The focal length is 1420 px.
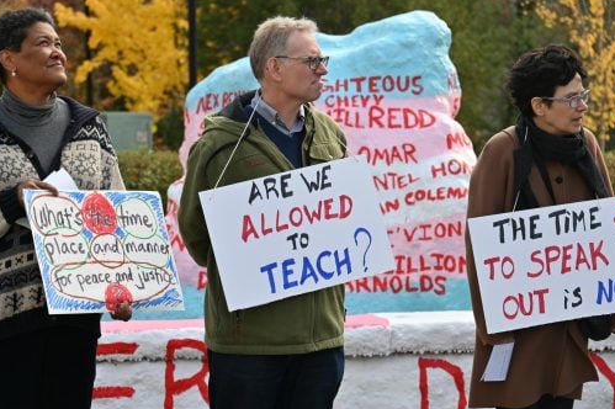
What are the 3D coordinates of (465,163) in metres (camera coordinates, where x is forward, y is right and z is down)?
(8.32, 0.92, -0.24)

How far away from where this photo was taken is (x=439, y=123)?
8.34 m

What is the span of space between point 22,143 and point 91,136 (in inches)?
9.5

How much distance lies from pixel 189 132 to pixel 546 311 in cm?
441

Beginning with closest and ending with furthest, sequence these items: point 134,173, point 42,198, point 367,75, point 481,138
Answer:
point 42,198 → point 367,75 → point 134,173 → point 481,138

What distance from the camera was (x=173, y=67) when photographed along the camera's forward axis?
2733 cm

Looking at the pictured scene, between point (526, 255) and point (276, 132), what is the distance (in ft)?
3.15

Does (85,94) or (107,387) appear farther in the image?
(85,94)

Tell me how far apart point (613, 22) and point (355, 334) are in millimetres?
18847

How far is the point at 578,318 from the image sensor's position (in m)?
4.83

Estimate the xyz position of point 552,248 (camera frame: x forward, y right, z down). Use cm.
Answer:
(485, 83, 15)

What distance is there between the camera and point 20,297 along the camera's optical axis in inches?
176

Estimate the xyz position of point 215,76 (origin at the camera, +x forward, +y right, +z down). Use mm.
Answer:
(8845, -575, -794)

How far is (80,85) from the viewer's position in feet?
104

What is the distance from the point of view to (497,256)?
4777 mm

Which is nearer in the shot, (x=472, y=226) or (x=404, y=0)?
(x=472, y=226)

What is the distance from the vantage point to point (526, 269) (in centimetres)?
481

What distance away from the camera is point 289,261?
4.52 m

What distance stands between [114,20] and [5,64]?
23.6 m

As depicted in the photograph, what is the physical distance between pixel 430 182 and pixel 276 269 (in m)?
3.85

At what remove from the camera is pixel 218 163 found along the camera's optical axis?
179 inches

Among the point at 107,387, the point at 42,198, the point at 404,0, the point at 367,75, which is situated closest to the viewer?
the point at 42,198

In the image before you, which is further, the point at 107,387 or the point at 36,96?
the point at 107,387
